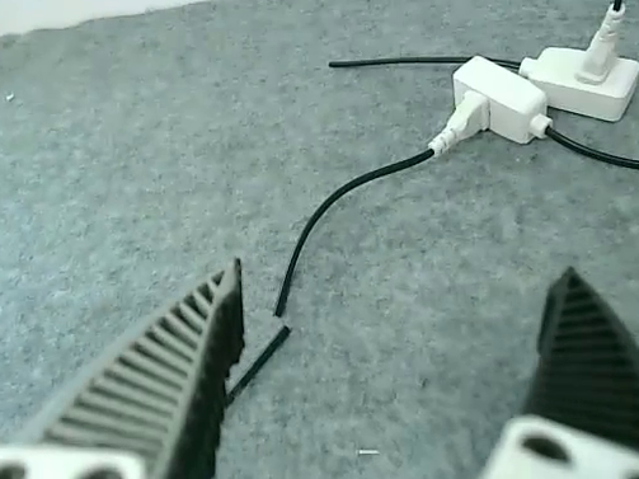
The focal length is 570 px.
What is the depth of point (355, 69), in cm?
38.8
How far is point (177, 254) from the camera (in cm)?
32.0
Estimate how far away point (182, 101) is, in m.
0.419
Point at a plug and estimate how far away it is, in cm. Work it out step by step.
Pixel: (591, 81)
Opposite edges: (576, 50), (619, 119)
Size in the image = √((619 − 576)² + (119 − 50)²) = 81 px
True size ≈ 4.2 cm
Distance from the camera = focal length × true size ÷ size in the image = 570 × 4.2 ÷ 81 = 29.6 cm
